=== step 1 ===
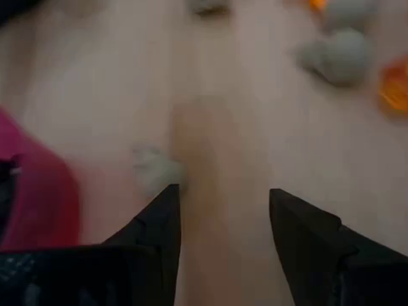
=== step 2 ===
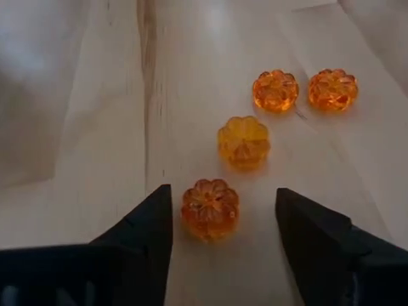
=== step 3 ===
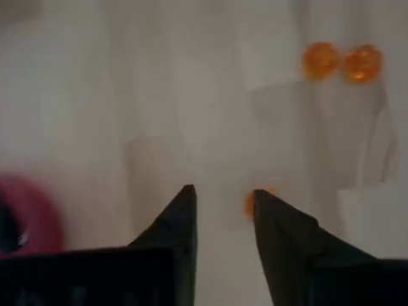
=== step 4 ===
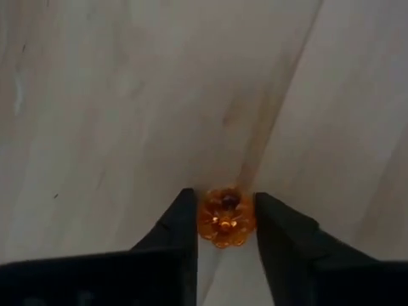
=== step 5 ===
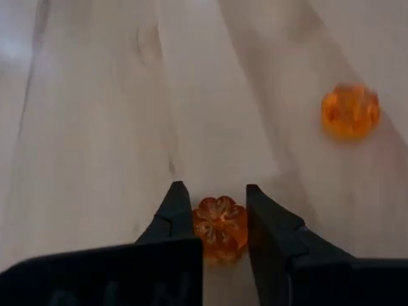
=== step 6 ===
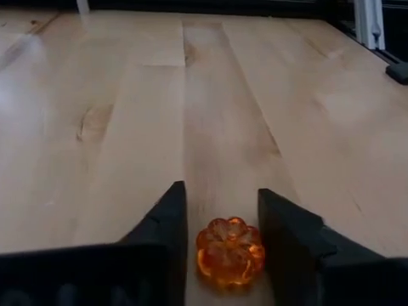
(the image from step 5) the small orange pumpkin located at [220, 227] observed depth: 3.9 inches.
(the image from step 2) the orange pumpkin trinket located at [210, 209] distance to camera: 3.9 inches.
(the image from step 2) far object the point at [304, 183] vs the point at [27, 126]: The point at [27, 126].
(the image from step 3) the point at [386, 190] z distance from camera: 7.1 inches.
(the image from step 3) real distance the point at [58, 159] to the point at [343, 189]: 8.1 inches.
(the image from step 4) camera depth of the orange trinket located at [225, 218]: 3.9 inches.
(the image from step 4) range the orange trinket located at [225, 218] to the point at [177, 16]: 3.0 inches.
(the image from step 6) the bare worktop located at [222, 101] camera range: 7.2 inches.
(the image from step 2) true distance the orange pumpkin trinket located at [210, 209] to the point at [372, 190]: 2.6 inches.
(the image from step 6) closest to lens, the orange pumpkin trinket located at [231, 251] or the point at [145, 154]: The orange pumpkin trinket located at [231, 251].
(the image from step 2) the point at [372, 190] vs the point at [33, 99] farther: The point at [33, 99].
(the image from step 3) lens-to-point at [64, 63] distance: 8.2 inches.
